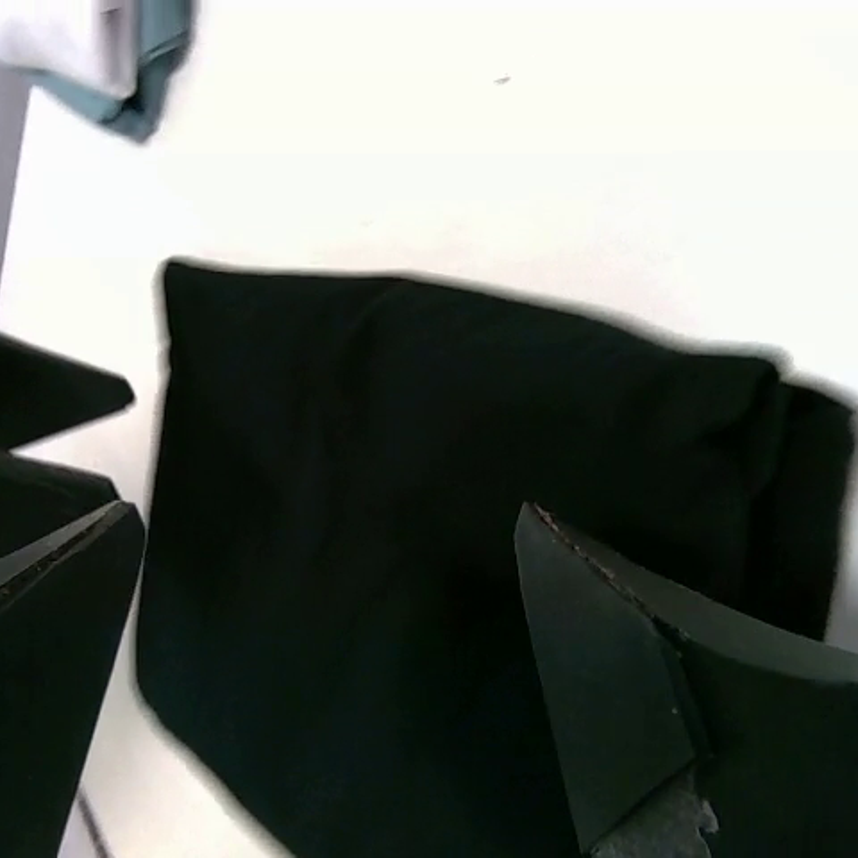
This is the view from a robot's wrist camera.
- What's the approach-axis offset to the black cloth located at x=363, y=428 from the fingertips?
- About 9.0cm.
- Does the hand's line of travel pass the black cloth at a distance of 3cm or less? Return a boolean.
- False
